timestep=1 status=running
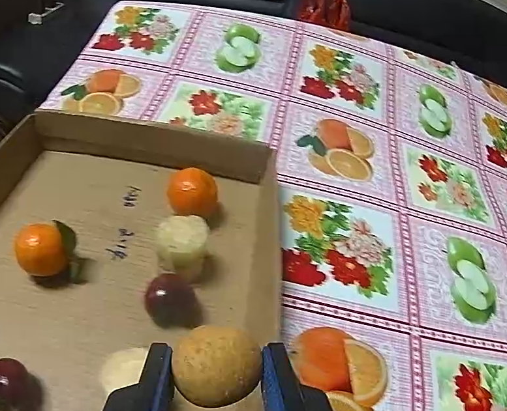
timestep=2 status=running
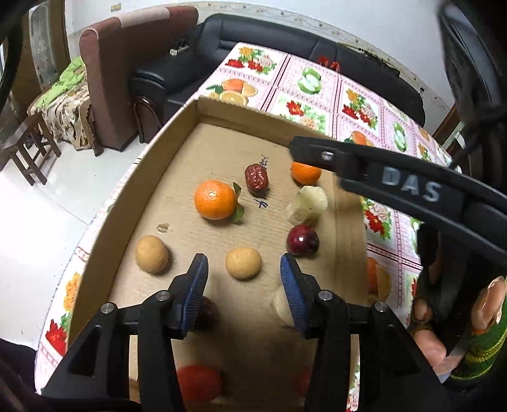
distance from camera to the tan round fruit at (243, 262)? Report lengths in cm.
~14.0 cm
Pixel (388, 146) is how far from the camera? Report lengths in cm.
~31.2 cm
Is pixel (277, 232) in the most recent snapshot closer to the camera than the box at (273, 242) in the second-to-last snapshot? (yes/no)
yes
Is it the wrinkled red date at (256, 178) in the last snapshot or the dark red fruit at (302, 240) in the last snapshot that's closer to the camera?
the dark red fruit
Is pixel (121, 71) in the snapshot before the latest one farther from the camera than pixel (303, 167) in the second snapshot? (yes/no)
yes
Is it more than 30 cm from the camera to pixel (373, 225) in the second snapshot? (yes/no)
no
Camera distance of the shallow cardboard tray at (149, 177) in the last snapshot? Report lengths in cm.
~16.4 cm
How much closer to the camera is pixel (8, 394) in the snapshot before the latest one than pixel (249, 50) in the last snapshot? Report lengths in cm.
16.6 cm
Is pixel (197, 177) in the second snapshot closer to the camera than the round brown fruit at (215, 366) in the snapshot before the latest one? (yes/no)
no
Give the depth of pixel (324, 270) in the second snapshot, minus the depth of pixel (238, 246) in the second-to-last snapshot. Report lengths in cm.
-10.7 cm
